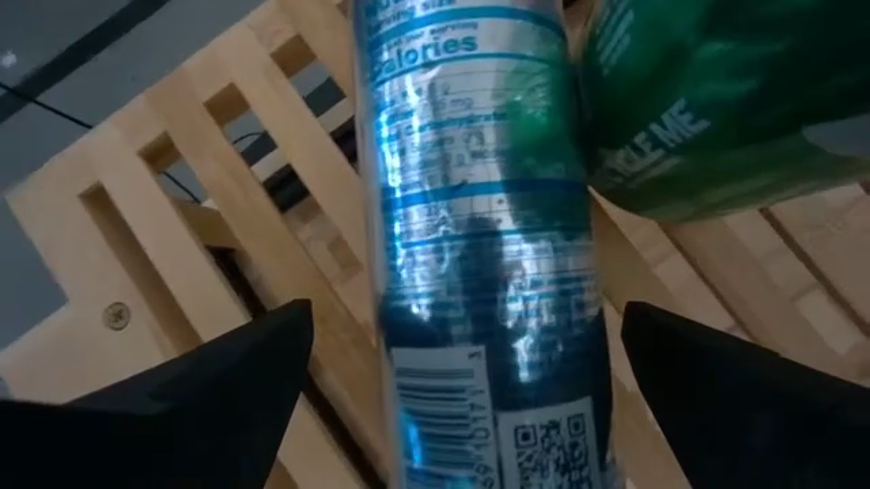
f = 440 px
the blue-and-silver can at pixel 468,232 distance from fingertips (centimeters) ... 3.7
